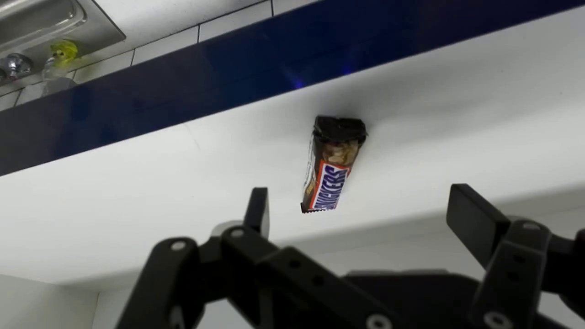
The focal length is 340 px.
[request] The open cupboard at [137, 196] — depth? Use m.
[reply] 0.278
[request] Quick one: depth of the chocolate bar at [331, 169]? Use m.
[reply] 0.218
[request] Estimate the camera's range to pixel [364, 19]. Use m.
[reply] 0.205
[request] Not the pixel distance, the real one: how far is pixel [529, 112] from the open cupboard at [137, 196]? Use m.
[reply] 0.301
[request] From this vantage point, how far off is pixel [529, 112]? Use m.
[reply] 0.231
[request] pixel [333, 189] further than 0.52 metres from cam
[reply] No
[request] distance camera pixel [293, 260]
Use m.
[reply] 0.094
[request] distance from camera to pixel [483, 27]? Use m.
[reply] 0.174
